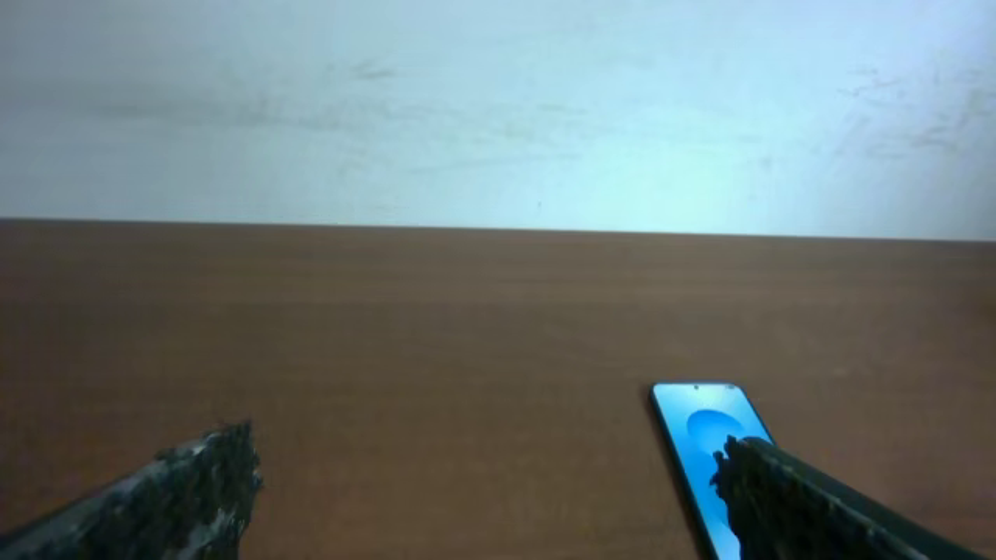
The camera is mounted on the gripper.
> Need the left-right offset of the phone wrt the fingertips.
A: 15.7 cm to the left
B: 15.7 cm to the right
B
> depth from camera for the phone
A: 57.5 cm
B: 37.9 cm
B
